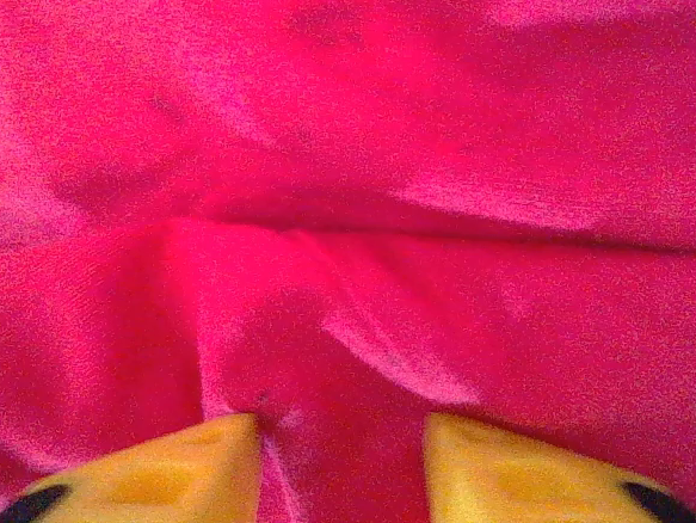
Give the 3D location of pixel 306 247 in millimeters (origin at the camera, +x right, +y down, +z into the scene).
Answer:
(-9, -3, 97)

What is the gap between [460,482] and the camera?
0.069 meters

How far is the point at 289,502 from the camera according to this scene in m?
0.103

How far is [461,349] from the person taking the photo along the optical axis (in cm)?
8.6

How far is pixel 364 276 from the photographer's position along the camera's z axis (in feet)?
0.302

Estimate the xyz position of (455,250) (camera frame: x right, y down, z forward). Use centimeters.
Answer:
(2.1, -0.2, 9.2)

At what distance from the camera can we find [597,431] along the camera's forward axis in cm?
7.6

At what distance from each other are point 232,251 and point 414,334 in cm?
4.3

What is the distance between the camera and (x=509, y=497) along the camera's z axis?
0.066 meters

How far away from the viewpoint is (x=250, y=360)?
3.82 inches

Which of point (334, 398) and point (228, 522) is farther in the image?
point (334, 398)

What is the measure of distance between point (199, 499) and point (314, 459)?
0.043 metres

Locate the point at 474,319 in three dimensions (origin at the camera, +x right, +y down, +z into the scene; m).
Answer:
(0.023, 0.011, 0.086)

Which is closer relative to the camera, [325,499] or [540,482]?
[540,482]

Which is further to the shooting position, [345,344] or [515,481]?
[345,344]

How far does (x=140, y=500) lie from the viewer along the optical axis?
72 mm

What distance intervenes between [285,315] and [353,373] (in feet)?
0.060

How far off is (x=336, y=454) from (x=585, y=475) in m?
0.051

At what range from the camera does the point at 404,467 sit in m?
0.099
